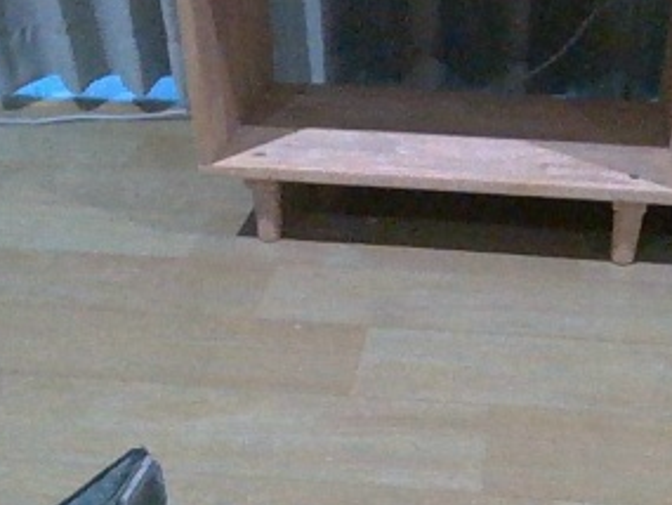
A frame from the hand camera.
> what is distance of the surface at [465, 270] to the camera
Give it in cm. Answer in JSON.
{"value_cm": 115.4}
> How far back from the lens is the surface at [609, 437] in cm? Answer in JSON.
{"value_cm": 87.6}
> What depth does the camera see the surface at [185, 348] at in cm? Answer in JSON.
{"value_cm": 104.3}
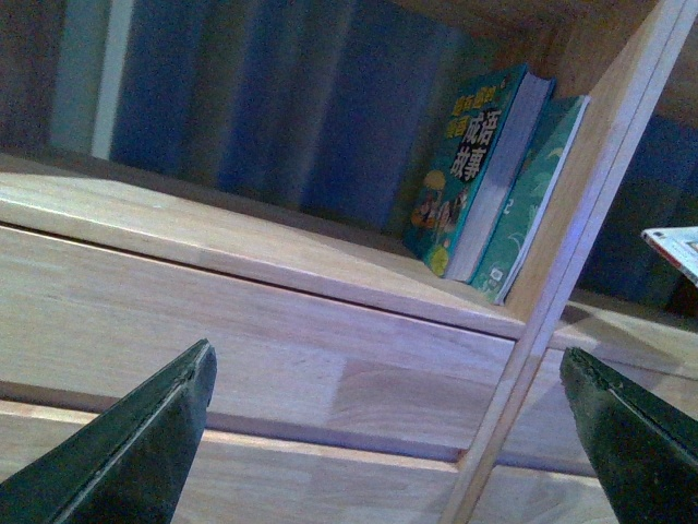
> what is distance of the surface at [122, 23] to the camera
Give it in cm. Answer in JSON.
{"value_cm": 61.8}
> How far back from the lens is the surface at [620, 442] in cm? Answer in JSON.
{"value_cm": 8.2}
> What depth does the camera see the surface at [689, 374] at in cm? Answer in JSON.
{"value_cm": 49.4}
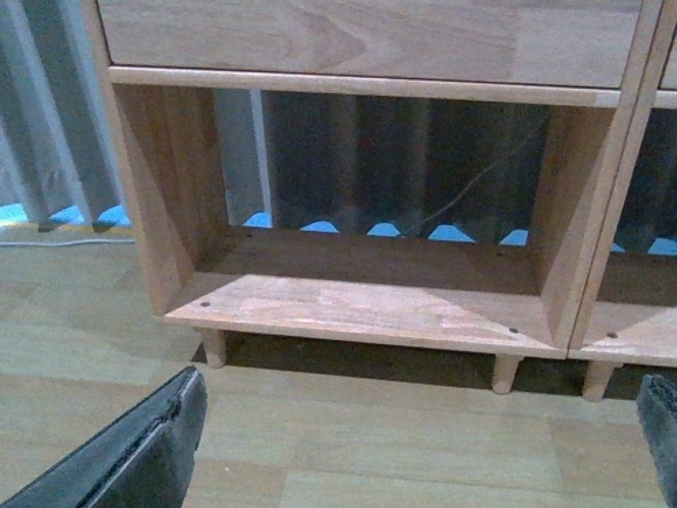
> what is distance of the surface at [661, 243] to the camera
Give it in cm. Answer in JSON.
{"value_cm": 97.8}
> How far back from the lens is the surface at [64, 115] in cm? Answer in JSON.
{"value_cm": 110.9}
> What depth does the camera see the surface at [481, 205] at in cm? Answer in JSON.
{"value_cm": 102.0}
